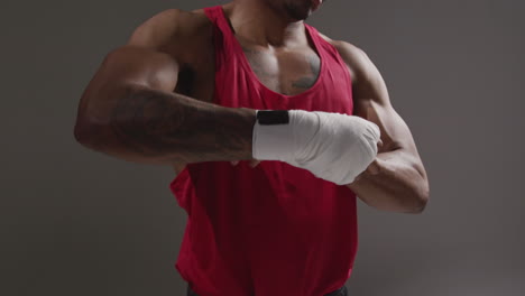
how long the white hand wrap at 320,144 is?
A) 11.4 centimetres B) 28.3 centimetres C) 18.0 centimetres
C)
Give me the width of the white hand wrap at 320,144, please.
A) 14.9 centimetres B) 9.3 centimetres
B)
